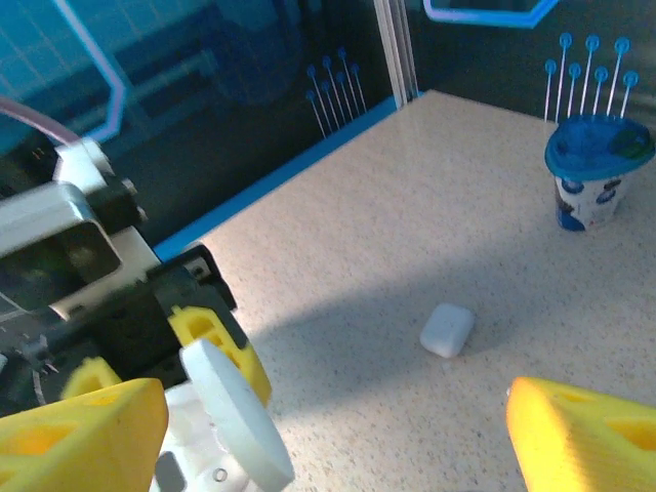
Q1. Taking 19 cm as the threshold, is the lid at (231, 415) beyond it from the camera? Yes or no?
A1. no

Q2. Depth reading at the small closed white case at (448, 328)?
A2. 41.3 cm

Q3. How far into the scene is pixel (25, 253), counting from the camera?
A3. 14.1 cm

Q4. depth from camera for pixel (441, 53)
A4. 75.1 cm

